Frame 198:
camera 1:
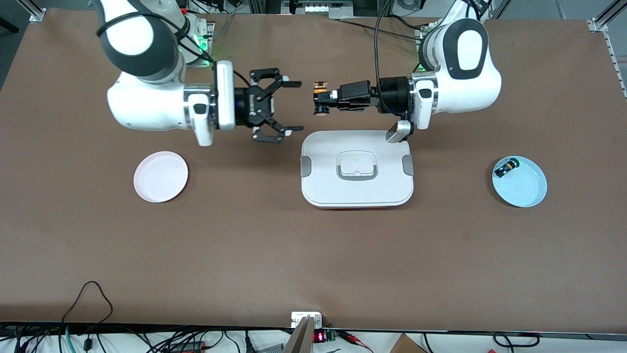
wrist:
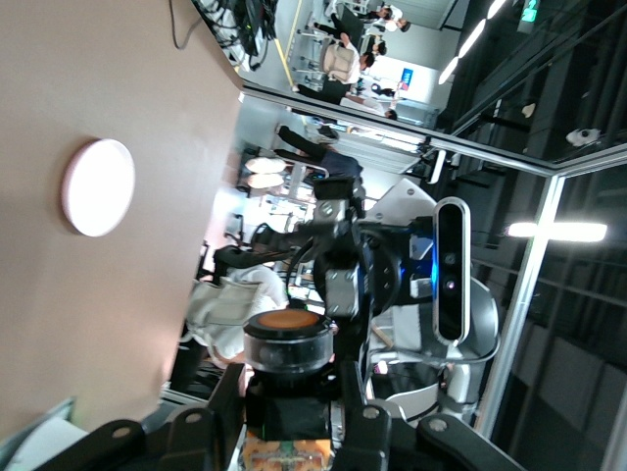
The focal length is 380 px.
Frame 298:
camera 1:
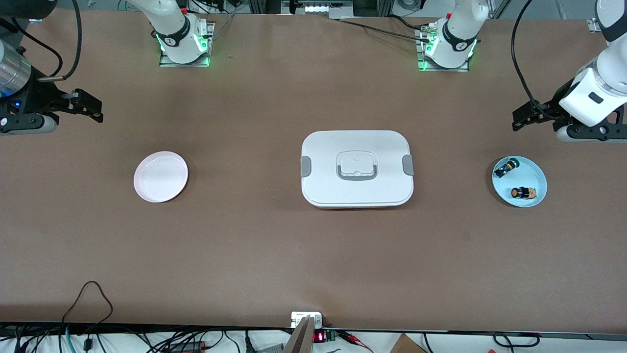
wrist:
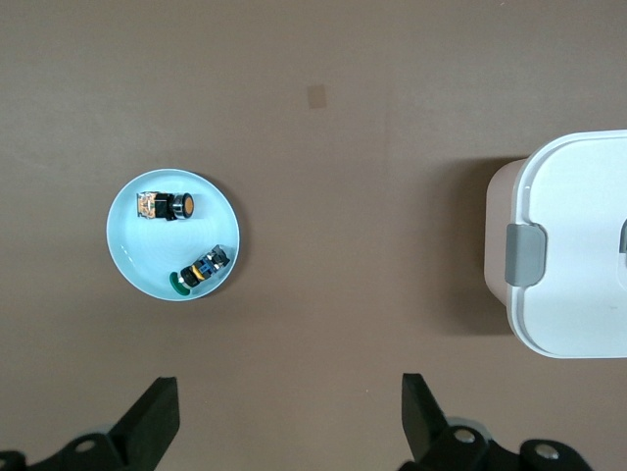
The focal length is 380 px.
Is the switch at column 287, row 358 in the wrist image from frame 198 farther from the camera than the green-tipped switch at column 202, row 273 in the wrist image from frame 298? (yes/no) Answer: No
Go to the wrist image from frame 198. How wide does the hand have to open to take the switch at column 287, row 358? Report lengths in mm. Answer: About 36 mm
